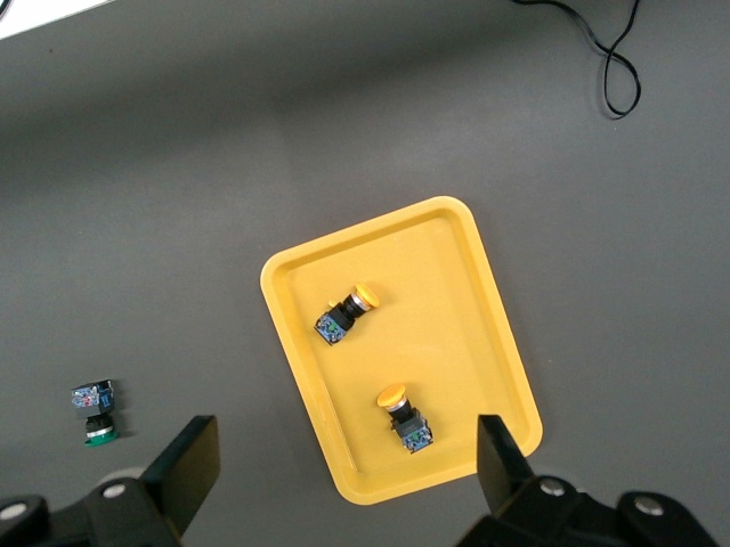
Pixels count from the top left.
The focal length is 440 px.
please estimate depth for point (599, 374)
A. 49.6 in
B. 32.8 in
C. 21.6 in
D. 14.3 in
C.
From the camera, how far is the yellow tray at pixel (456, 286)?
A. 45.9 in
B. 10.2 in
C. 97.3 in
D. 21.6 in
D.
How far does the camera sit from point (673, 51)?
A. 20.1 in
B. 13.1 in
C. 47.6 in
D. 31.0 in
A.
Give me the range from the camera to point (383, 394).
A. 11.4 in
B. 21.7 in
B.
